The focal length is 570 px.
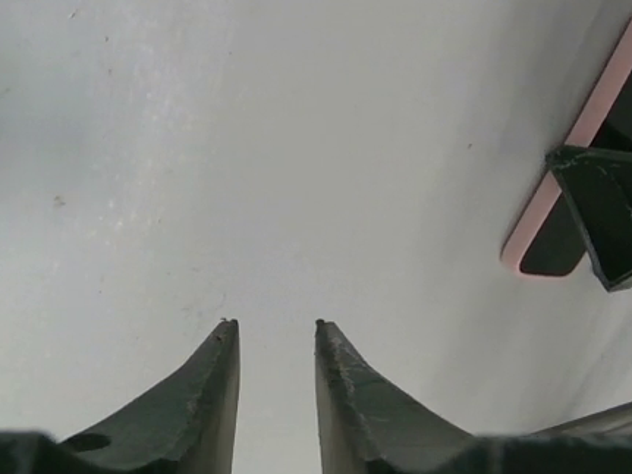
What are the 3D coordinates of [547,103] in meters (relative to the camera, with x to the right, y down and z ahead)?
(0.113, -0.065, 0.285)

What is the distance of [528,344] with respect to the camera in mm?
409

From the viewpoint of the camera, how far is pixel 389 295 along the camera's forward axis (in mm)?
285

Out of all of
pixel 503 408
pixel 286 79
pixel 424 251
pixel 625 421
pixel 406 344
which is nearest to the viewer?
pixel 286 79

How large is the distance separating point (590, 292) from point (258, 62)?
13.47 inches

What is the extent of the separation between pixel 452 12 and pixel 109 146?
139 millimetres

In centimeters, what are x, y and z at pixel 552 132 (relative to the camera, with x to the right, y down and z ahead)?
(12.0, -5.4, 29.8)

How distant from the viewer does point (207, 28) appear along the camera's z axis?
0.169 m

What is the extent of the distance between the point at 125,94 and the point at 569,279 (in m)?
0.332

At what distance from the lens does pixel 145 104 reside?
0.555ft

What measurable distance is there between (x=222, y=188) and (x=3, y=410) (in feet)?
0.358

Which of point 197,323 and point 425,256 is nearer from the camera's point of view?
point 197,323

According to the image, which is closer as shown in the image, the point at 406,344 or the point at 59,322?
the point at 59,322

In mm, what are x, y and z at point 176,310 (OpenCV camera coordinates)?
(-53, 27, 212)

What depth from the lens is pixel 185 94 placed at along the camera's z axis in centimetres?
17.5

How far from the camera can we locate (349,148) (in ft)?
0.734

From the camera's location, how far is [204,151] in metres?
0.188

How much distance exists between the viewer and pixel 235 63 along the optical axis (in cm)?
18.0

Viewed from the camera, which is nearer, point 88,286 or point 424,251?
point 88,286

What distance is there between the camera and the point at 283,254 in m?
0.230

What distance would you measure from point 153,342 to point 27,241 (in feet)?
0.215

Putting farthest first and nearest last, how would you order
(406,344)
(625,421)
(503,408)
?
(625,421), (503,408), (406,344)
